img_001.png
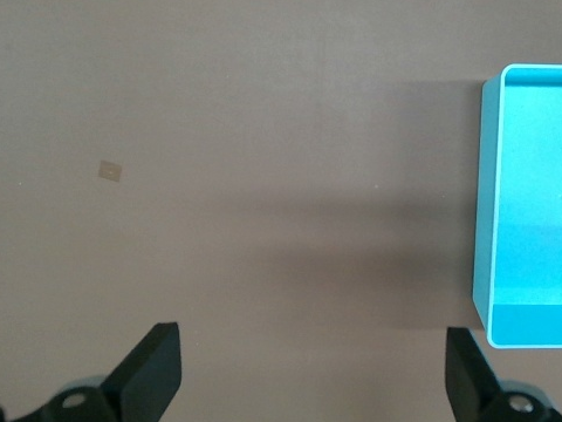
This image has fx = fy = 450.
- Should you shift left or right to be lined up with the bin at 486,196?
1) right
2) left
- 1
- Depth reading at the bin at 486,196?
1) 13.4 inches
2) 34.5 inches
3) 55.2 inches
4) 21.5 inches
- 4
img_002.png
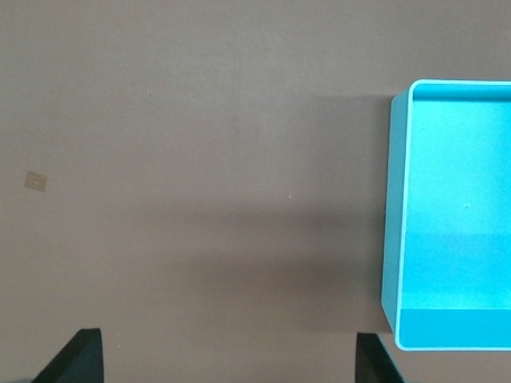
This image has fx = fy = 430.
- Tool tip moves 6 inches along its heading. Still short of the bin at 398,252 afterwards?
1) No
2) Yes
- 2
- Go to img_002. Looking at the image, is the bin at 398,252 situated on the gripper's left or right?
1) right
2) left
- 1
